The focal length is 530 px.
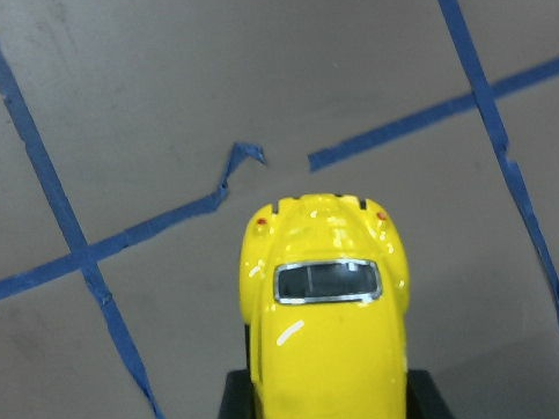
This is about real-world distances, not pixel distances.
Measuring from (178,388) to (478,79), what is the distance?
9.57 inches

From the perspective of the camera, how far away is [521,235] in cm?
30.3

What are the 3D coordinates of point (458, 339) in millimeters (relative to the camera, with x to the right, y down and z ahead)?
(104, 75, 308)

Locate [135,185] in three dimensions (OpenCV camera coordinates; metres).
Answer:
(-0.079, -0.013, 0.298)

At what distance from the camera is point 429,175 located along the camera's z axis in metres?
0.300

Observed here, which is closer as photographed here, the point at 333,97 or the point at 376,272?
the point at 376,272

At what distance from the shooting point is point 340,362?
13.1cm

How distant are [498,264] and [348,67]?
0.462 feet

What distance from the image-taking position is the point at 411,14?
0.292 metres

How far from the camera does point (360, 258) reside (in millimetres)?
137

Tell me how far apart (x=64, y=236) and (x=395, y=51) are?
8.27 inches

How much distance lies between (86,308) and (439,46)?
245 mm

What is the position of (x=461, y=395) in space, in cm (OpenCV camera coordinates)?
(10.6, 10.8, 31.0)

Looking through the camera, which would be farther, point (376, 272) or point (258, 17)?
point (258, 17)

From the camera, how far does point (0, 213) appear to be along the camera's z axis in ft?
0.978

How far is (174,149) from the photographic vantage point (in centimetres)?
29.7

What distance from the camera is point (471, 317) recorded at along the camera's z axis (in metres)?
0.307

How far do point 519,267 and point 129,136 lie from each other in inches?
9.16

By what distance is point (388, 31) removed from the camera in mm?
293

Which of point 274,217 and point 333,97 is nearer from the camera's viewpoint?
point 274,217

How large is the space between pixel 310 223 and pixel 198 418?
20.8 cm
